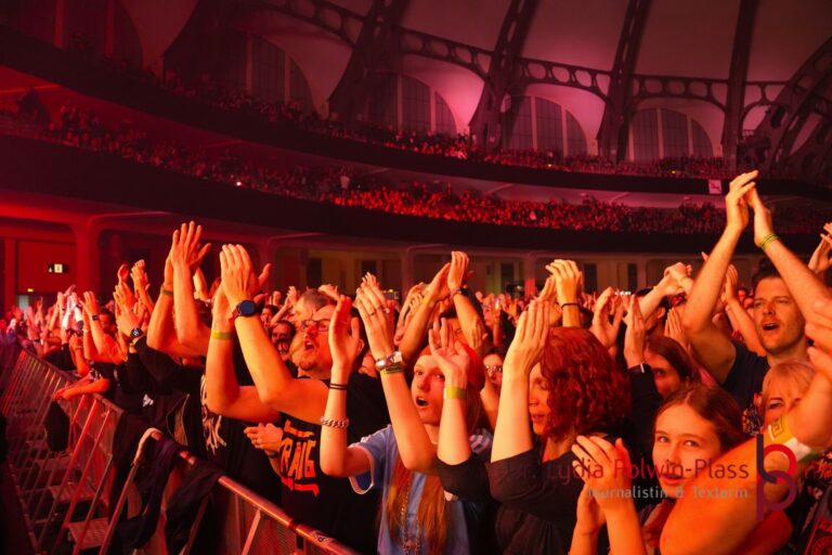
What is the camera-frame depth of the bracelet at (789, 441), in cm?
94.0
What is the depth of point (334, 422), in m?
1.432
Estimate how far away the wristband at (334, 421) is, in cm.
144.0
